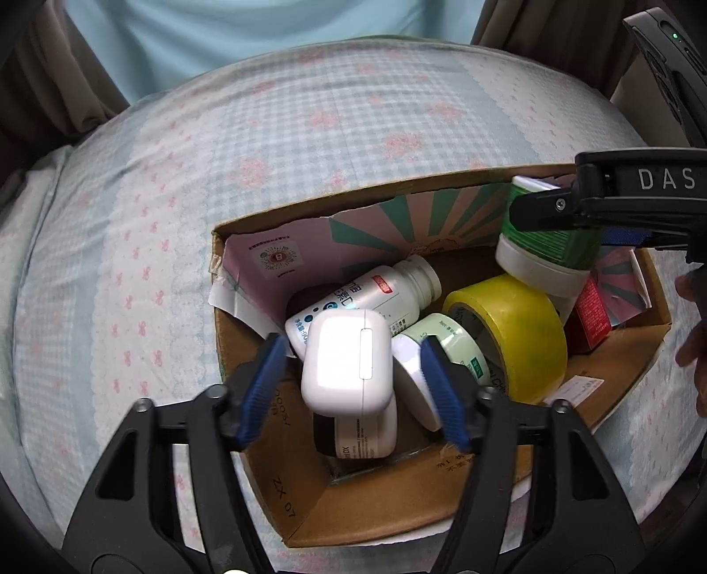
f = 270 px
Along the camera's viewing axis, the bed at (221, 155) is 0.30 m out.
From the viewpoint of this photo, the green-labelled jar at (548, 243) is 0.12 m away.
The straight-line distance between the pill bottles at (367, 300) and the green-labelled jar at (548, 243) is 0.11 m.
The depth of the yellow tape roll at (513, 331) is 0.12 m.
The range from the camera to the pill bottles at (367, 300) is 0.17 m.
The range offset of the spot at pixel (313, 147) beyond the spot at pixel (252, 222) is 0.15 m.
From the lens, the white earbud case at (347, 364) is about 0.11 m away.
